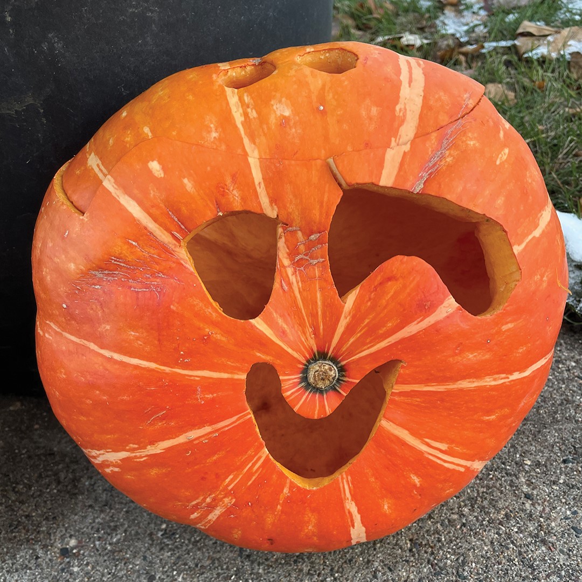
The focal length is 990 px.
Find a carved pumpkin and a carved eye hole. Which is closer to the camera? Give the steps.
Carved pumpkin: at (298, 296), depth ~ 53.9 cm
Carved eye hole: at (422, 238), depth ~ 64.0 cm
Compare the depths: 53.9 < 64.0
Answer: carved pumpkin
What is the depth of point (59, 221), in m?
0.563
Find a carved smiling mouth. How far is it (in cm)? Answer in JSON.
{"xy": [322, 435], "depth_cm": 62.9}
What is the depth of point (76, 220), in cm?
55.6
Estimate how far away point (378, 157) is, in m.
0.540
